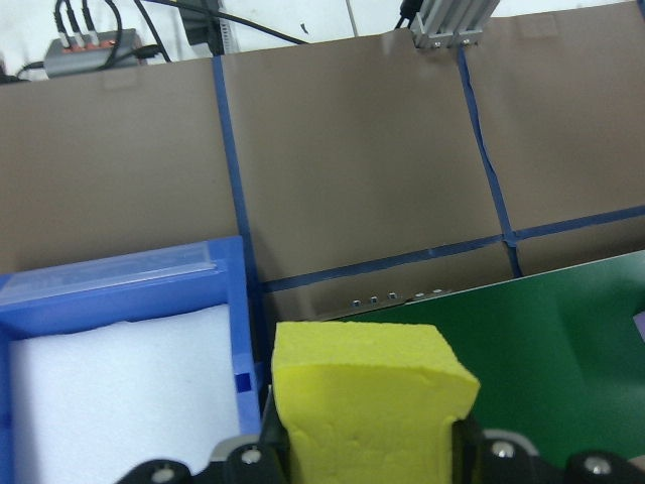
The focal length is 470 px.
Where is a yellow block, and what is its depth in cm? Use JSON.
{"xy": [373, 393], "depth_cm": 11.8}
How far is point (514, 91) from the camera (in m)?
0.479
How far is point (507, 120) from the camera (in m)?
0.472
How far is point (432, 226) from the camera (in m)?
0.442
